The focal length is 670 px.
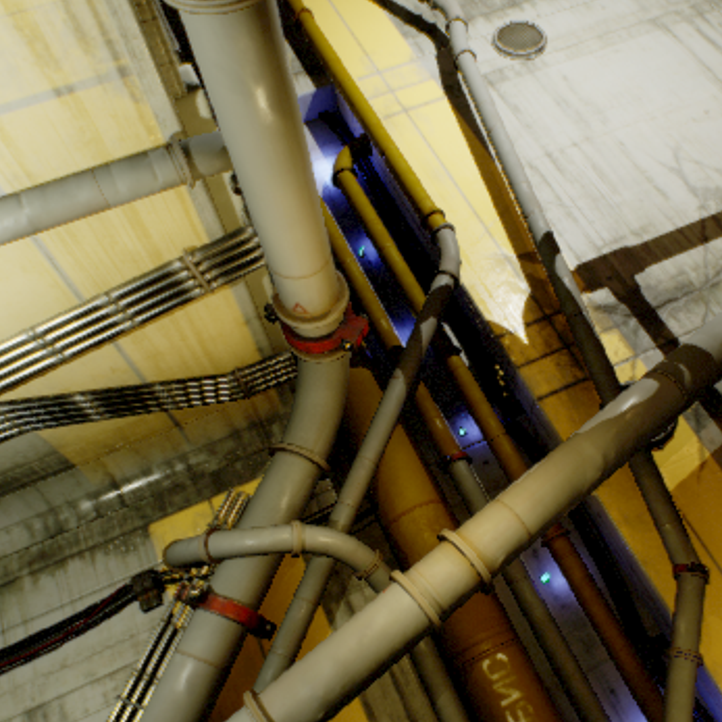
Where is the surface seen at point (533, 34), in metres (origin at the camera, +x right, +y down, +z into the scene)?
(2.69, -4.87, 10.69)

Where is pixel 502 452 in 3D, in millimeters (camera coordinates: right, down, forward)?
(1540, 1006, 6973)

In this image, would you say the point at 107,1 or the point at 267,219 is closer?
the point at 107,1

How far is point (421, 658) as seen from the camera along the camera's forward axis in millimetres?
5605

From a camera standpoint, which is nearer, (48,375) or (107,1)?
(107,1)

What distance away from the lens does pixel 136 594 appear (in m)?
6.45

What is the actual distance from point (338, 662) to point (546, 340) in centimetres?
446

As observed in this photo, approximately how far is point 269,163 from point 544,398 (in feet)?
13.6

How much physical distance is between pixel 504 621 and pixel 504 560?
3.23 ft

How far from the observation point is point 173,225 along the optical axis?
5.23 metres

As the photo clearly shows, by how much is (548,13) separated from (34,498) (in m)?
10.1

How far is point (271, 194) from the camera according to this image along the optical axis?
4622mm

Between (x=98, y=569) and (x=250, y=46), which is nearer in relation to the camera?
(x=250, y=46)

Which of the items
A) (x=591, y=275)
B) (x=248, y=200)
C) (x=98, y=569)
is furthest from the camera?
(x=591, y=275)

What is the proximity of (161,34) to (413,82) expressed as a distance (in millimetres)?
6745

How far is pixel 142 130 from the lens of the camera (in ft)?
15.1

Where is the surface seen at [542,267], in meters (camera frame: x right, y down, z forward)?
(2.27, -1.11, 8.25)

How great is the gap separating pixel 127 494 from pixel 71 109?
4.05 meters

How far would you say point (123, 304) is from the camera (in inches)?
213

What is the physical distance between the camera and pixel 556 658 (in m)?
5.73

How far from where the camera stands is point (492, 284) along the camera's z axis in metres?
8.19

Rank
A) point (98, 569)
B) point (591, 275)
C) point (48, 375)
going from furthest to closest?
point (591, 275) → point (98, 569) → point (48, 375)

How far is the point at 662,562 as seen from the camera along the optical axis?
605cm
